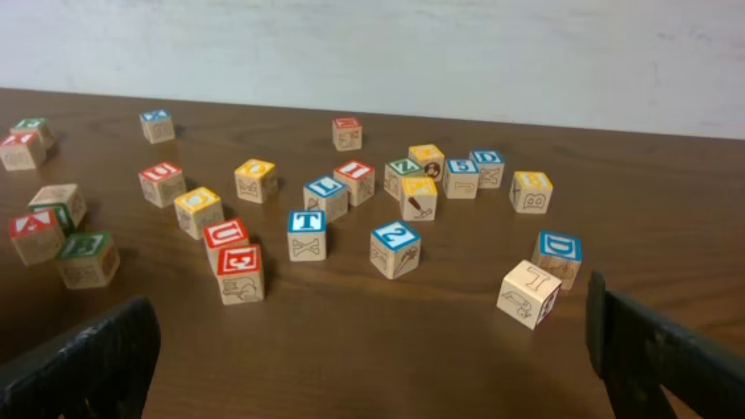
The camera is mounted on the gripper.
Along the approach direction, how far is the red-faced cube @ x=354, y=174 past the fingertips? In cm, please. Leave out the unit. 30.8
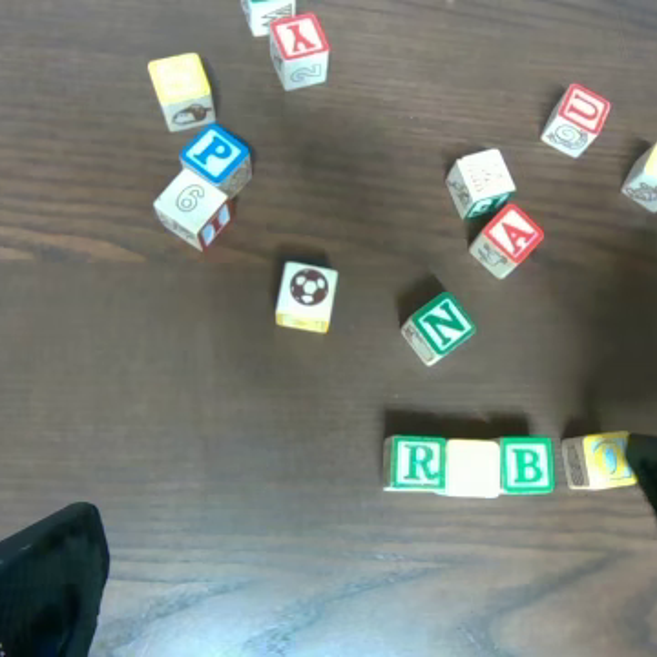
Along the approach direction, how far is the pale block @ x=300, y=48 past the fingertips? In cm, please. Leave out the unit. 33.3
